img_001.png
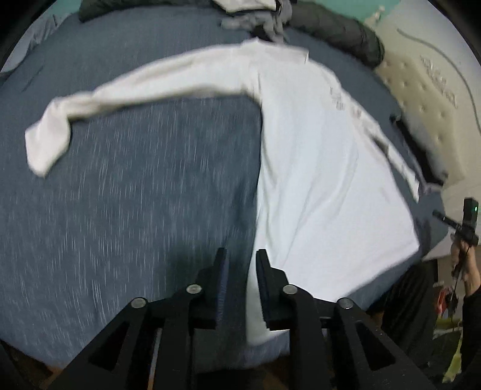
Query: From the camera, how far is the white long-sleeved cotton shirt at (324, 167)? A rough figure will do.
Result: From the viewpoint of this photo, the white long-sleeved cotton shirt at (324, 167) is 0.31 m away.
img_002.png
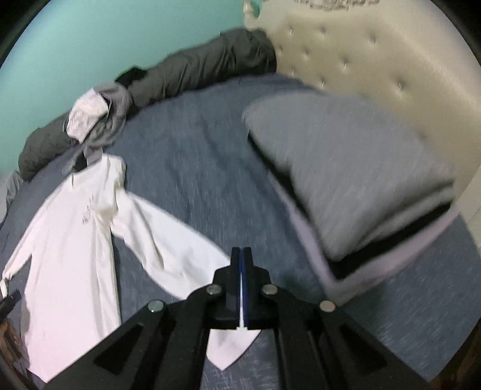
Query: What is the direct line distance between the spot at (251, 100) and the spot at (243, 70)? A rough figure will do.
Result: The distance of the spot at (251, 100) from the spot at (243, 70) is about 0.32 m.
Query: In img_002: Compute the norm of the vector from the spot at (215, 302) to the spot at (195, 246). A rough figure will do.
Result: The distance of the spot at (215, 302) from the spot at (195, 246) is about 0.19 m.
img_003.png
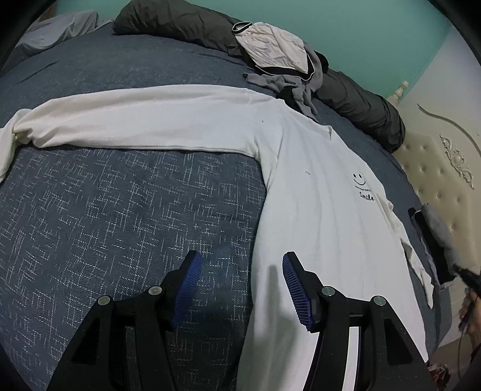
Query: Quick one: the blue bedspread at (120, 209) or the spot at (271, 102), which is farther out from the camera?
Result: Depth comparison of the spot at (271, 102) and the blue bedspread at (120, 209): the farther is the spot at (271, 102).
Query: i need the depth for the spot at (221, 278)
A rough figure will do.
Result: The camera's distance to the spot at (221, 278) comes out to 0.14 m.
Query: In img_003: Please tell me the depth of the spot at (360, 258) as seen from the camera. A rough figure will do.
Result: The spot at (360, 258) has a depth from the camera of 0.23 m.
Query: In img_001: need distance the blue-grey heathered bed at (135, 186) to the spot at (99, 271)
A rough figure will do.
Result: Straight-line distance, the blue-grey heathered bed at (135, 186) to the spot at (99, 271): 0.11 m.
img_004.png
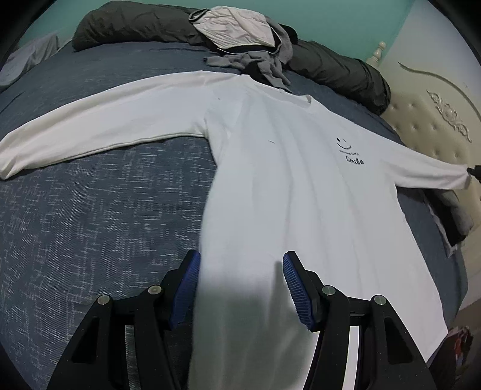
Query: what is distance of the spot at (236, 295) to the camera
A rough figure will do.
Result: By my estimate, the spot at (236, 295) is 0.12 m from the camera.
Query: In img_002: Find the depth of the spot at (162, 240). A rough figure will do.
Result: The spot at (162, 240) is at a depth of 0.27 m.
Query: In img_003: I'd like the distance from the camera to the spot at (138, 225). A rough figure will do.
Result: The camera is separated from the spot at (138, 225) by 0.13 m.
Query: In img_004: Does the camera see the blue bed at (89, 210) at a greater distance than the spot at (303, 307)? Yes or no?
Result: Yes
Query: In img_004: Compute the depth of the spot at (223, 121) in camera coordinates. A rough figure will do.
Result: The estimated depth of the spot at (223, 121) from the camera is 0.23 m.
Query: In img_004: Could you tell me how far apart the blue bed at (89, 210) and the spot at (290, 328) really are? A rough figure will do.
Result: The direct distance between the blue bed at (89, 210) and the spot at (290, 328) works out to 0.19 m.
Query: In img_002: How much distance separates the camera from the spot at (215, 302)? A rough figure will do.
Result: The spot at (215, 302) is at a depth of 0.08 m.
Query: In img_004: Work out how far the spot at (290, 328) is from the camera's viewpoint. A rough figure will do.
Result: The camera sees the spot at (290, 328) at a depth of 0.11 m.
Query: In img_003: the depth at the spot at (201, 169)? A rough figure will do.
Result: The camera's distance to the spot at (201, 169) comes out to 0.19 m.
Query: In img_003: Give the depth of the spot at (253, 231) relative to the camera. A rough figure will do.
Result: The spot at (253, 231) has a depth from the camera of 0.18 m.
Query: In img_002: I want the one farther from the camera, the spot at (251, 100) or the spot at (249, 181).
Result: Checking the spot at (251, 100) against the spot at (249, 181), the farther from the camera turns out to be the spot at (251, 100).
